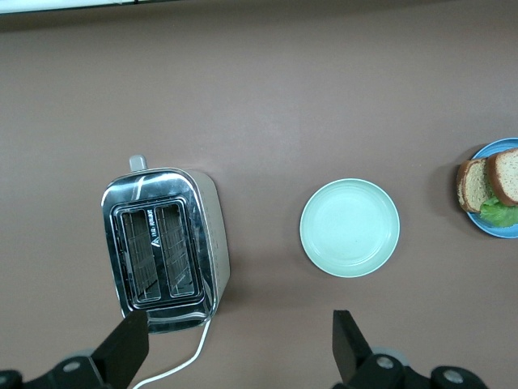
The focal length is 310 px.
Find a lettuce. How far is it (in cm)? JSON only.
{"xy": [497, 214], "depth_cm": 59.5}
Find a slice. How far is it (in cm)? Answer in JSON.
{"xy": [473, 190], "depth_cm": 58.9}
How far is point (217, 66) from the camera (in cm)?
63.1
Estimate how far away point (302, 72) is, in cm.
62.8
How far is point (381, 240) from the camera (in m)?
0.64
